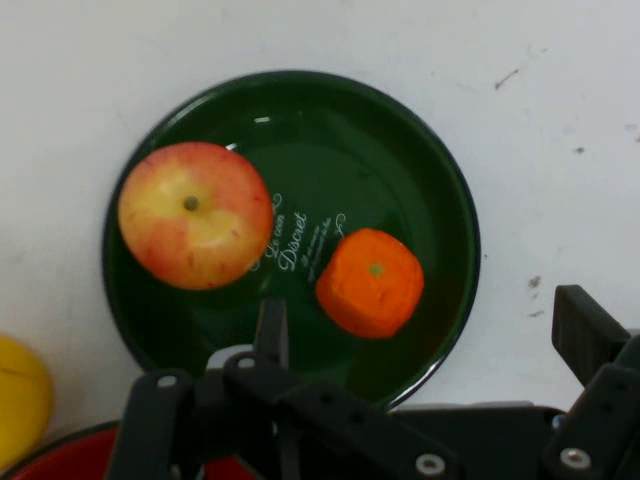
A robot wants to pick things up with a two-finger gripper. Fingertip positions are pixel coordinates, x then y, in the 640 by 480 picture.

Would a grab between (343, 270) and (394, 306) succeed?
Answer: No

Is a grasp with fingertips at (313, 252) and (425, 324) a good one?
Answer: Yes

